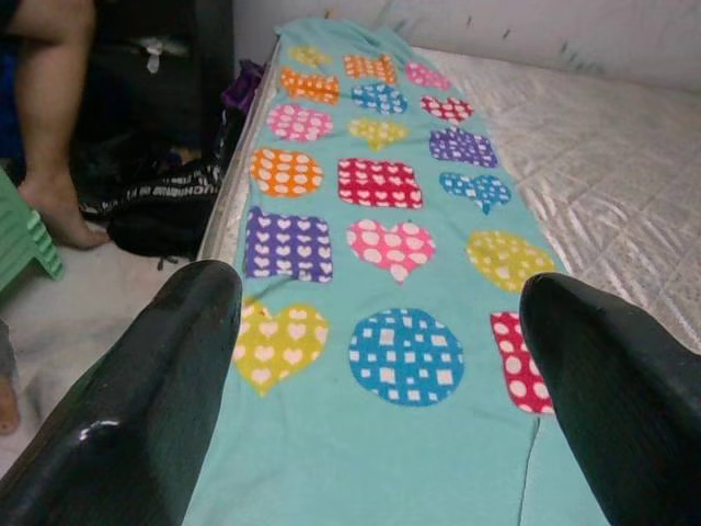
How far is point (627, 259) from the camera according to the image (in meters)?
0.679

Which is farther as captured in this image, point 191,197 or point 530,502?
point 191,197

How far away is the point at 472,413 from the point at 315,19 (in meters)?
1.160

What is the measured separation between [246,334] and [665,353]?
0.439 meters

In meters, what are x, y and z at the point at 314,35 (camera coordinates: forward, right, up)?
(1.129, -0.105, 0.581)

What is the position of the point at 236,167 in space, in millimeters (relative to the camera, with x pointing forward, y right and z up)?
(693, -188, 150)

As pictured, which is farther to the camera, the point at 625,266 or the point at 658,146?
the point at 658,146

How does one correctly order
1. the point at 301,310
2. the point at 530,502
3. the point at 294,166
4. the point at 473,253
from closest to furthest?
the point at 530,502
the point at 301,310
the point at 473,253
the point at 294,166

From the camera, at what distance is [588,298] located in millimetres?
80

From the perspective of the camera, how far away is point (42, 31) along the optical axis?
2.596 ft

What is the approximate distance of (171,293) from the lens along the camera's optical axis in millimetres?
81

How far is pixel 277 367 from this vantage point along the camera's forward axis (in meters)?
0.448

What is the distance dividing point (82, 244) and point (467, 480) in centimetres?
100.6

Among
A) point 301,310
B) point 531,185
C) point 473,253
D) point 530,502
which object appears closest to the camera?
point 530,502

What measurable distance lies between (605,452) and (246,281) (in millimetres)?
476

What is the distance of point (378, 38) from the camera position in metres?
1.177

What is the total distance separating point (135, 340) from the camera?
66mm

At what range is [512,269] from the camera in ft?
2.015

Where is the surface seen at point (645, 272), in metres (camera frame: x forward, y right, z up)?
(0.663, 0.435, -0.015)

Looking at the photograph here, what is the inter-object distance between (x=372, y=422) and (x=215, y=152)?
769 millimetres

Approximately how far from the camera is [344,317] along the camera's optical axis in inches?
20.01

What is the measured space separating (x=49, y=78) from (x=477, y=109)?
87.5cm
